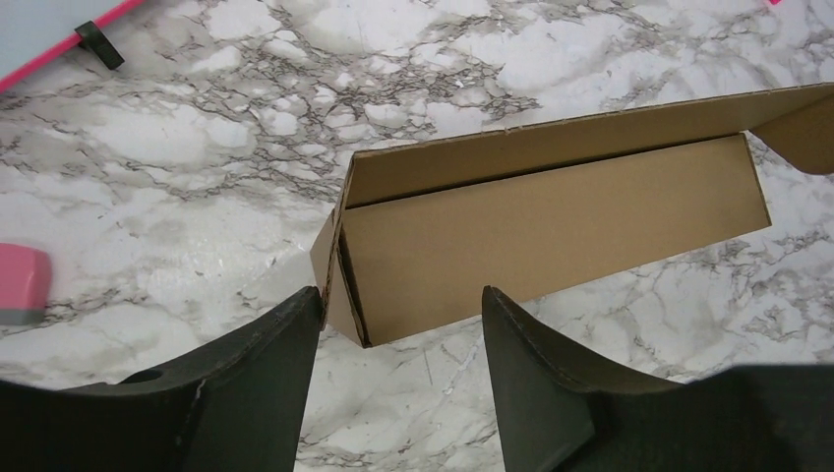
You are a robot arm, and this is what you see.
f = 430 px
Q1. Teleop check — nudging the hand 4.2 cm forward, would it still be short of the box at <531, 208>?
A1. Yes

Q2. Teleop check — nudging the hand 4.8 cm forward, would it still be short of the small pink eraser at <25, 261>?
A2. Yes

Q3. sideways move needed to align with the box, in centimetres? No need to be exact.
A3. Right 6 cm

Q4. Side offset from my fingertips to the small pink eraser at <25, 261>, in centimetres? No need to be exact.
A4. Left 25 cm

